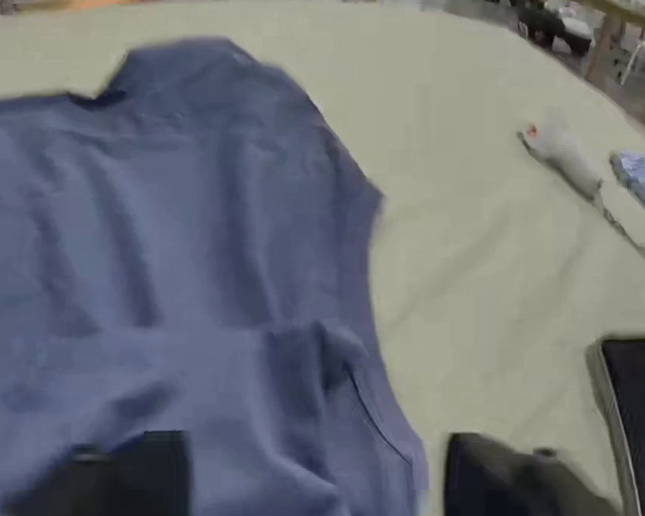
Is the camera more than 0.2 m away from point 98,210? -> Yes
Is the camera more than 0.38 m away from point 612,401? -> No
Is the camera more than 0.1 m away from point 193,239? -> Yes
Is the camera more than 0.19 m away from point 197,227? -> Yes
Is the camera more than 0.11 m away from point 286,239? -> Yes
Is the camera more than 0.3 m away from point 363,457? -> No
